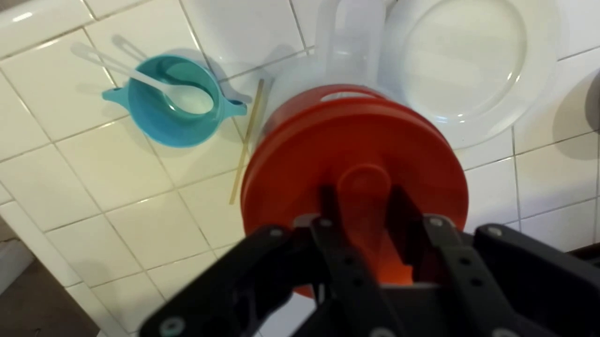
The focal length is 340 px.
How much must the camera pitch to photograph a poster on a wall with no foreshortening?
About 64°.

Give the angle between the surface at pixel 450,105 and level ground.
About 2°.

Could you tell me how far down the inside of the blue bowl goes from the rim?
About 5.5 centimeters.

